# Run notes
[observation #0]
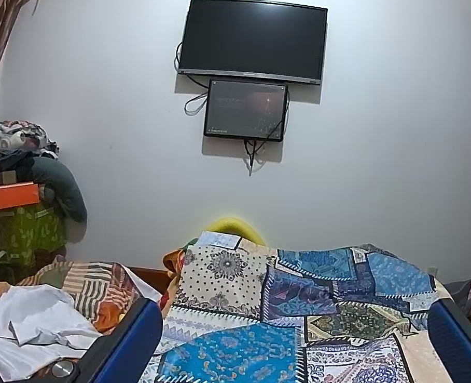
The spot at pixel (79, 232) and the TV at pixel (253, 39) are 1.5 m apart.
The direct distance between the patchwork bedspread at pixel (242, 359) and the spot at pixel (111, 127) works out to 1.5 m.
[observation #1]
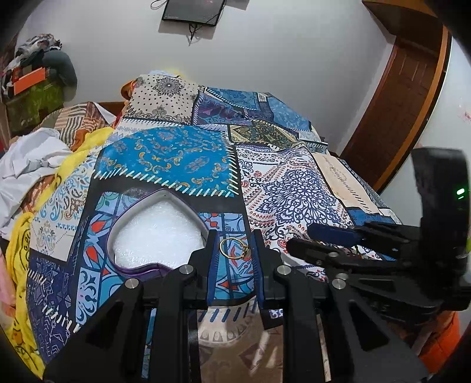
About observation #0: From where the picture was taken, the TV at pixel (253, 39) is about 1.5 m away.
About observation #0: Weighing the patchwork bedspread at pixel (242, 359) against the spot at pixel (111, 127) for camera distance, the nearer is the patchwork bedspread at pixel (242, 359).
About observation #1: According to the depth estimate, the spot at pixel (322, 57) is 1.2 m from the camera.
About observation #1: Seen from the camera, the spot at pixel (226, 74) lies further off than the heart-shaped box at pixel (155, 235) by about 1.1 m.
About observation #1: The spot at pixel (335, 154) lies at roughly 2.2 m from the camera.
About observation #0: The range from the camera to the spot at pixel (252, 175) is 1.7 m.
